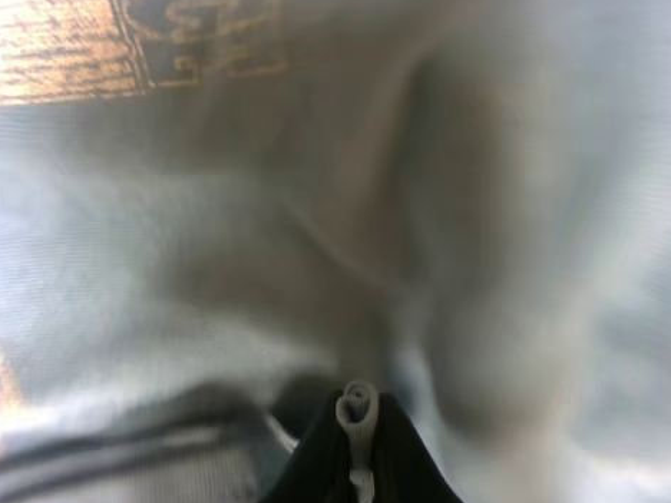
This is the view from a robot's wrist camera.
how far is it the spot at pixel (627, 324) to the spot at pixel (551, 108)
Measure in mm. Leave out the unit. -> 60
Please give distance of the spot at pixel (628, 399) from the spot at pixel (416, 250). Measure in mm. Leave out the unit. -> 73
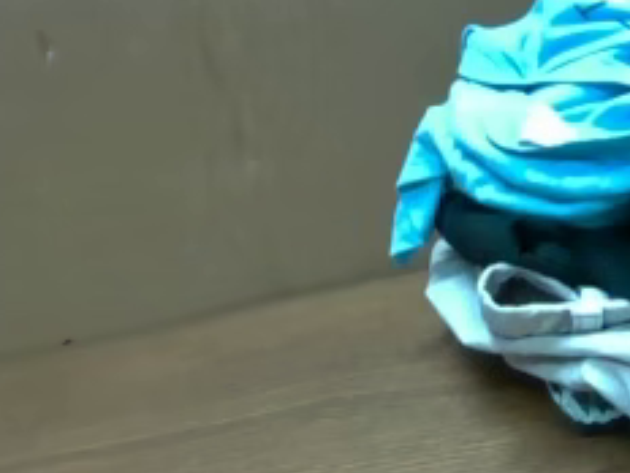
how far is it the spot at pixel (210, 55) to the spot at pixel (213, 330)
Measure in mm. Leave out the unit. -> 195
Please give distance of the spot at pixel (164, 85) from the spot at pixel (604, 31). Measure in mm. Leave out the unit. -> 289
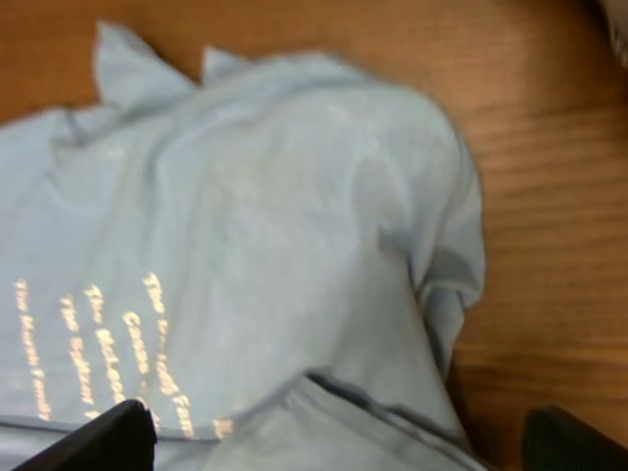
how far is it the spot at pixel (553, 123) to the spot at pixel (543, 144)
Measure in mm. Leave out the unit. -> 11
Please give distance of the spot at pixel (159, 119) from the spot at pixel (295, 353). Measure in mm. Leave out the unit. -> 147
